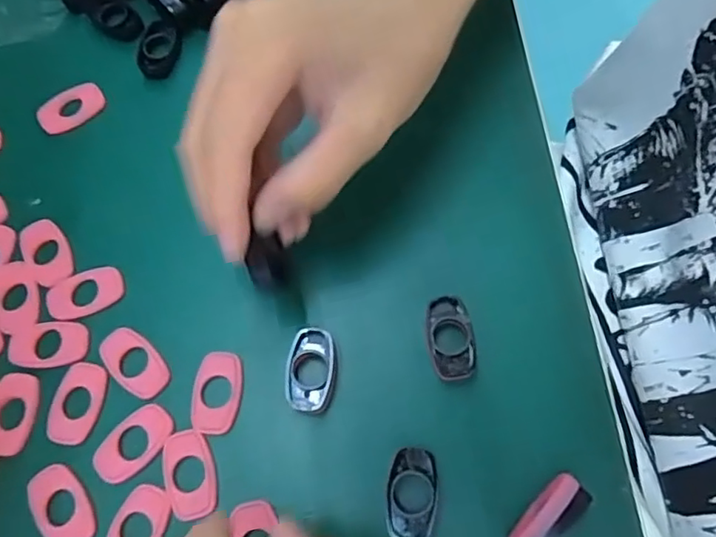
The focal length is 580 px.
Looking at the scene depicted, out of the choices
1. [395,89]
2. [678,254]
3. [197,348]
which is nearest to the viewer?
[395,89]

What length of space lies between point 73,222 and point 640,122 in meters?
0.31

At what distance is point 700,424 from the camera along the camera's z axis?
0.32 meters

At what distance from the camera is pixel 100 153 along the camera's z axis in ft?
0.92

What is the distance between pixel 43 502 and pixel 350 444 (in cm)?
12.4

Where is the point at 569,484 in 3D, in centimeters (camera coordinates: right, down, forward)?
(7.3, 7.5, 20.3)

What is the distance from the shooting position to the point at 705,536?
306 millimetres

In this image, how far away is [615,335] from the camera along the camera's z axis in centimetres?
36.9

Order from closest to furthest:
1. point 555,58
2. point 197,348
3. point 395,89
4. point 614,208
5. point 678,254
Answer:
point 395,89
point 197,348
point 678,254
point 614,208
point 555,58

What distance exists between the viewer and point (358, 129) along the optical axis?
0.20m

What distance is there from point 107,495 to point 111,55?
0.21 m

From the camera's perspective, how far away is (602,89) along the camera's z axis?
0.36 m

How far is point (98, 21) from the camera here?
1.003 ft

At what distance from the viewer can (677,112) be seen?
12.55 inches

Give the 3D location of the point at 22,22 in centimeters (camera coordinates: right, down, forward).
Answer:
(-18.3, -13.4, 31.6)

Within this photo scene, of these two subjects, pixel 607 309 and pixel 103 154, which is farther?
pixel 607 309

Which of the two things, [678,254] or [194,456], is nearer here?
[194,456]

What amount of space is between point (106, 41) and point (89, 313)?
0.15 metres

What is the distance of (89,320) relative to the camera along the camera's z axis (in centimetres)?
24.9

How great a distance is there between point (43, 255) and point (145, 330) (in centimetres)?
6.1

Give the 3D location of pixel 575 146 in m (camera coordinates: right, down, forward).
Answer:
(0.149, -0.084, 0.402)

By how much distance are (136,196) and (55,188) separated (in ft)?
0.13

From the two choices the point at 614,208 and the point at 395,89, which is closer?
the point at 395,89
